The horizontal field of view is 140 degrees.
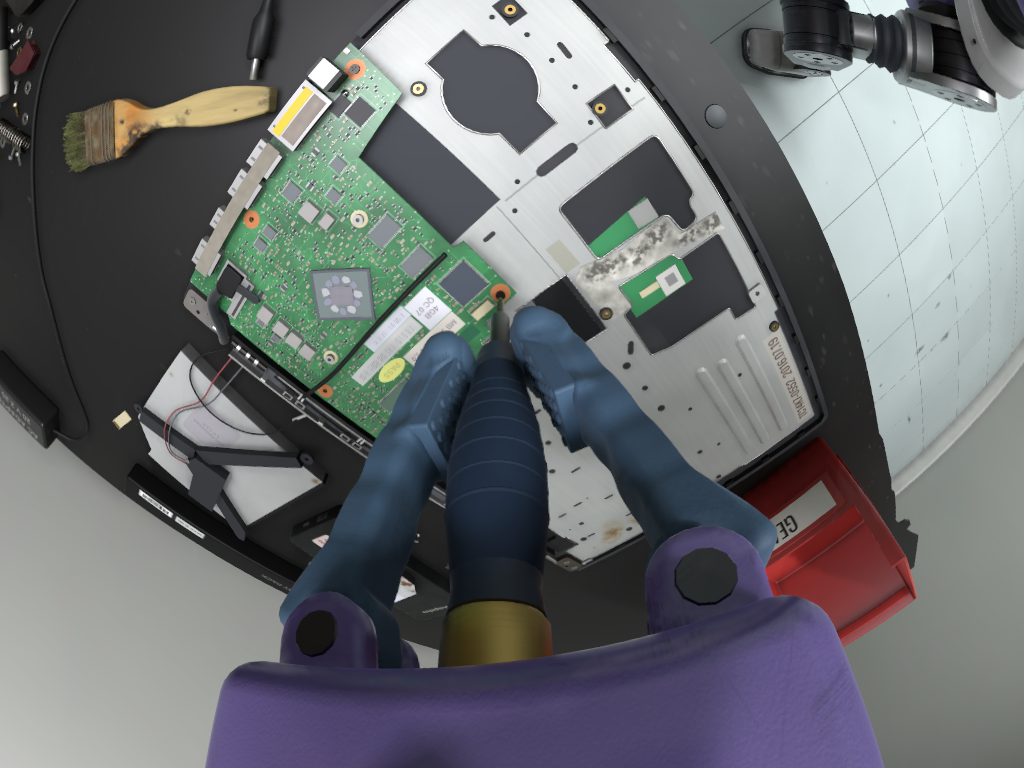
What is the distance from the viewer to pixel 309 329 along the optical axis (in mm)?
188

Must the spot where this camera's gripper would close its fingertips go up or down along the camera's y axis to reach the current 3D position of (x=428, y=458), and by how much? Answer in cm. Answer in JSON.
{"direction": "down", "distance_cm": 2.8}

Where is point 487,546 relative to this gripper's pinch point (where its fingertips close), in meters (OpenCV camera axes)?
(0.000, 0.037, -0.067)

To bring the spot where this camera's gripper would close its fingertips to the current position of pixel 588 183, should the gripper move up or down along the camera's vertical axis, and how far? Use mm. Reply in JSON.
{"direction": "up", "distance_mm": 74}

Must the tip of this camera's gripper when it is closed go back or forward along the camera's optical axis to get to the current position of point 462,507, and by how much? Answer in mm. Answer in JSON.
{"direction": "back", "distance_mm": 59}

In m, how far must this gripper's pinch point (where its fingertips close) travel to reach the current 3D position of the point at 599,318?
0.079

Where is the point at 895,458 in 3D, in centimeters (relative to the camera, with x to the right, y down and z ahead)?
(195.7, 38.0, 149.0)

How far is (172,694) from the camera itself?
0.726 ft

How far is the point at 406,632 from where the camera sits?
16.96 inches

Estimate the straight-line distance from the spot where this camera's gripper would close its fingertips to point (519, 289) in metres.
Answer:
0.062

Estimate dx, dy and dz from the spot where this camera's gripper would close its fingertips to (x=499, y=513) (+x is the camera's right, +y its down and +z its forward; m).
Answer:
(0.002, 0.032, -0.062)

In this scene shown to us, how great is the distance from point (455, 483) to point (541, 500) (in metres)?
0.018

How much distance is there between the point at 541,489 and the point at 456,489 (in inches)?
0.67

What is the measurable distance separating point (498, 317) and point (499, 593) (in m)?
0.109

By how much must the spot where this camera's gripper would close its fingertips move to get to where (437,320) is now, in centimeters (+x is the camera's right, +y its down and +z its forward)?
(-2.9, -2.0, 5.3)

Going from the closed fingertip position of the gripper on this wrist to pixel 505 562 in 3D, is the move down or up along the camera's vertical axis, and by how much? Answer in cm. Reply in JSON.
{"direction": "down", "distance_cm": 3.9}

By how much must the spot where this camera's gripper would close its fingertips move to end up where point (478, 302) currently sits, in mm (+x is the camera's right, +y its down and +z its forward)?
(-10, -27, 48)

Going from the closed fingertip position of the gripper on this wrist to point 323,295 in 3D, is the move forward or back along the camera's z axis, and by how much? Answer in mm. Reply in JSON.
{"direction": "forward", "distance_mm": 41}

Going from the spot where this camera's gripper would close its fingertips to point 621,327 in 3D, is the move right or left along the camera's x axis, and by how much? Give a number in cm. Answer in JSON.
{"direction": "right", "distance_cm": 5.8}

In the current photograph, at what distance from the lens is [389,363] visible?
20.1 centimetres
